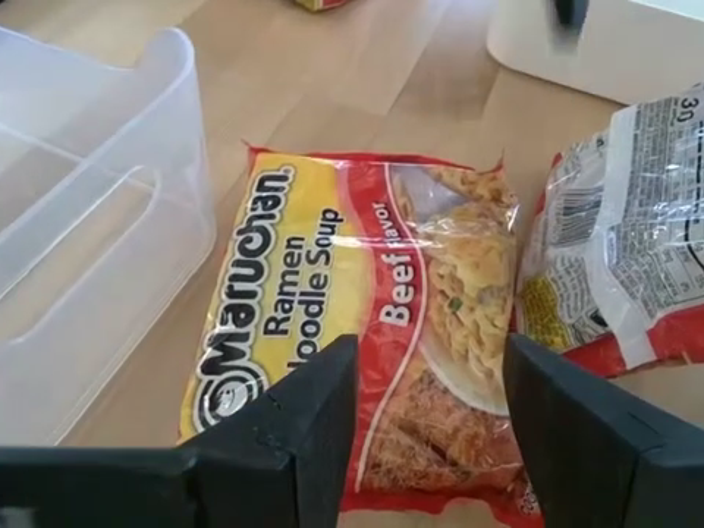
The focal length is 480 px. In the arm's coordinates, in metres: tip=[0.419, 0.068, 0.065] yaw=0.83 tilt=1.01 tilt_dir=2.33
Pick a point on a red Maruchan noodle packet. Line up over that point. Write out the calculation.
Red Maruchan noodle packet: at (370, 255)
Spot straight below the gripper: (407, 407)
Gap right in the image ≈ -0.012 m
Gap up in the image ≈ 0.051 m
Image right, in the arm's axes = (cos(yaw), sin(yaw)) = (cos(0.83), sin(0.83)) = (0.675, 0.738)
Image up, in the arm's axes = (-sin(yaw), cos(yaw)) = (-0.738, 0.675)
Move = gap right × image right + gap up × image up = -0.012 × (0.675, 0.738) + 0.051 × (-0.738, 0.675) = (-0.046, 0.026) m
Target = tip + move = (0.419, 0.068) + (-0.046, 0.026) = (0.373, 0.094) m
Length of the move = √((-0.046)² + 0.026²) = 0.053 m
Already lined up (within 0.02 m)? 0.053 ≥ 0.02, so no
